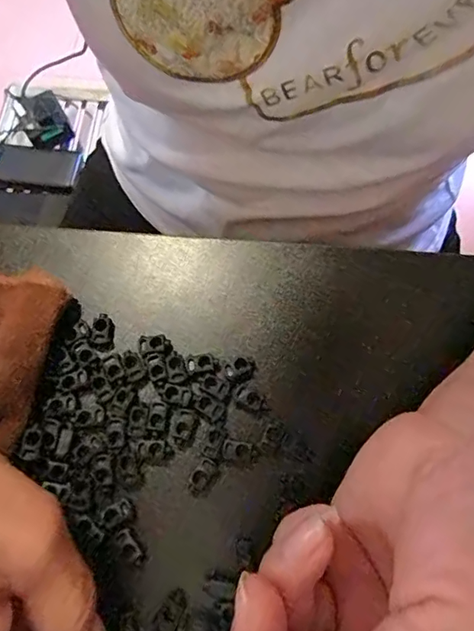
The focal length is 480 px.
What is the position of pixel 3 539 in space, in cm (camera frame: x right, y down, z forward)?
(-6.9, 6.5, 14.6)

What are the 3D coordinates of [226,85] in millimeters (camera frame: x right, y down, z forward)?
(-6, -118, 233)

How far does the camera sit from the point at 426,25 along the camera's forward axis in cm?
19.1

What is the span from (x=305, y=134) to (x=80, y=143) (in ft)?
2.08

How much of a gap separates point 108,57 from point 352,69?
5.67 inches

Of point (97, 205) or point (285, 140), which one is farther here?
point (97, 205)

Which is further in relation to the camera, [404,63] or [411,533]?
[404,63]

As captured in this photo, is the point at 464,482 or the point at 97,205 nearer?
the point at 464,482

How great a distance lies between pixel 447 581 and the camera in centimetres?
13.2

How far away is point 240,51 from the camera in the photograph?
0.716ft

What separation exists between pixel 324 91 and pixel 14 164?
0.68 metres

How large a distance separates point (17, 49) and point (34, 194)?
0.28 meters

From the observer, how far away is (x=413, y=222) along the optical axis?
38.7 cm

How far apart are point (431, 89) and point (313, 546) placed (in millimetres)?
196

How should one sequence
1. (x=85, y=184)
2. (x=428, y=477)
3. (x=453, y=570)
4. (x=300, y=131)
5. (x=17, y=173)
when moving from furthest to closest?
(x=17, y=173), (x=85, y=184), (x=300, y=131), (x=428, y=477), (x=453, y=570)

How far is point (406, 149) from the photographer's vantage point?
24.9 cm

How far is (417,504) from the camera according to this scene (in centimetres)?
15.3

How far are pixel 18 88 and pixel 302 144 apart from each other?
0.76m

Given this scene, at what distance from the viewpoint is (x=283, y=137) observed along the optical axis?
259 mm

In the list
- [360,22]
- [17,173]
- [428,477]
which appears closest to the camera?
[428,477]

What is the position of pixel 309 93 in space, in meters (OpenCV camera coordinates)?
(0.035, -0.108, 0.224)

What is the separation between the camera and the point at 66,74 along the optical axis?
0.81m

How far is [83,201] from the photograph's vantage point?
1.691ft
